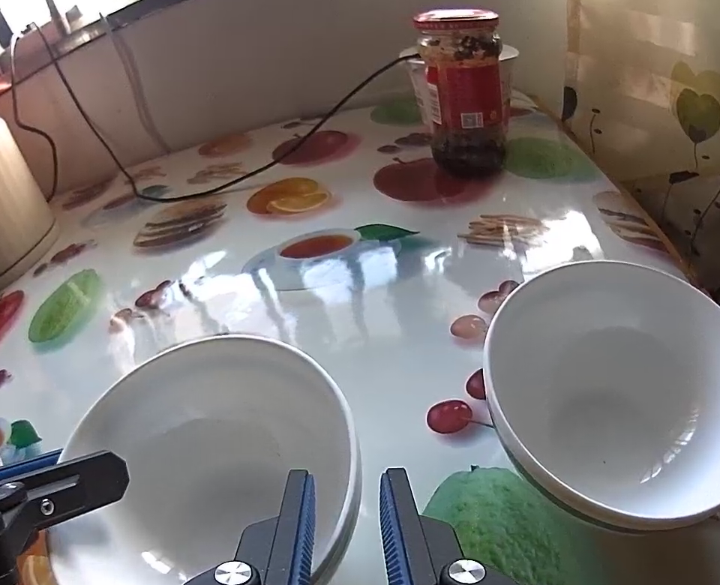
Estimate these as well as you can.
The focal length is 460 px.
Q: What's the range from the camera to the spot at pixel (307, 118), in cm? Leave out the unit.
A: 55.1
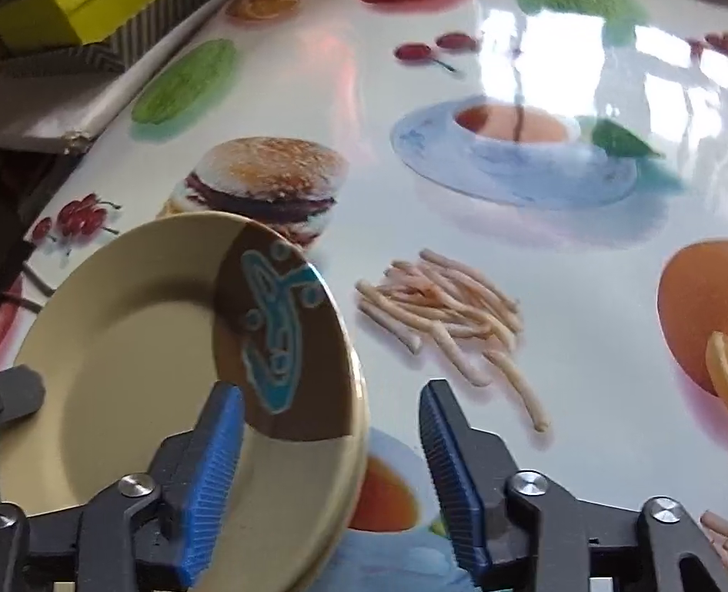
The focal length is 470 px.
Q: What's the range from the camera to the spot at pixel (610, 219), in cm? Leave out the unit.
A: 16.2
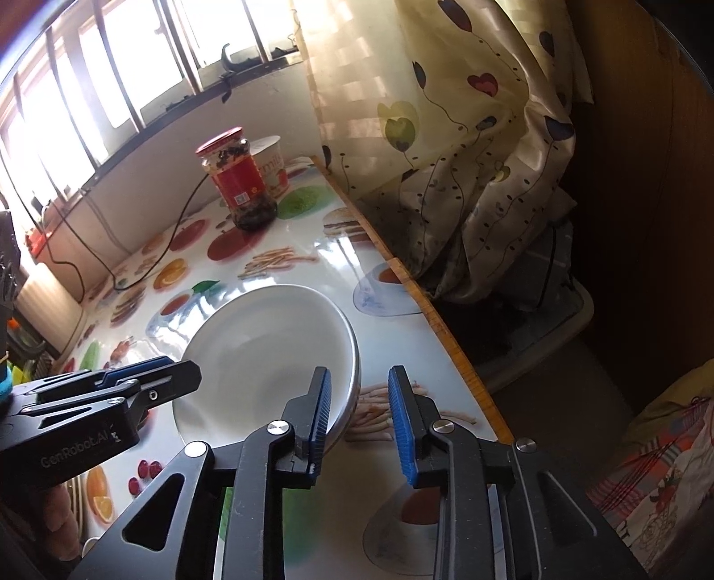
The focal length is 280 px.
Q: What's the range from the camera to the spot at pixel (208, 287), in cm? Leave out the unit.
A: 28.7
